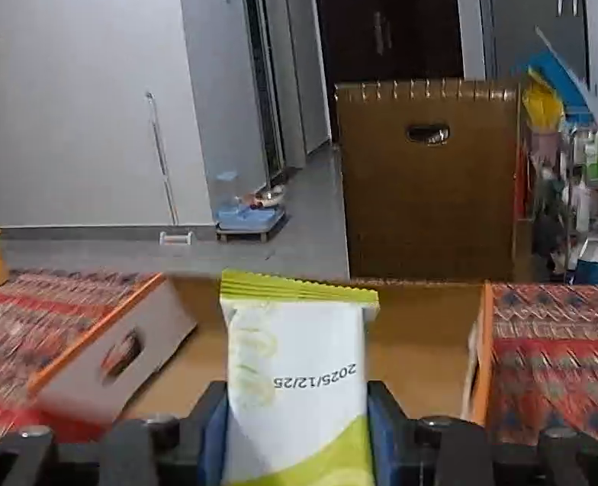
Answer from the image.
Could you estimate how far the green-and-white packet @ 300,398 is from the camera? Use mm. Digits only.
122
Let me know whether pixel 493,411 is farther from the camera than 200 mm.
yes
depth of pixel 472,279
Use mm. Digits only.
1198
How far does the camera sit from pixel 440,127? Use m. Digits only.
1.167
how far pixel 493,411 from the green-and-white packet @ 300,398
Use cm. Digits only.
34.9
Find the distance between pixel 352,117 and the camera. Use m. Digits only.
1.223
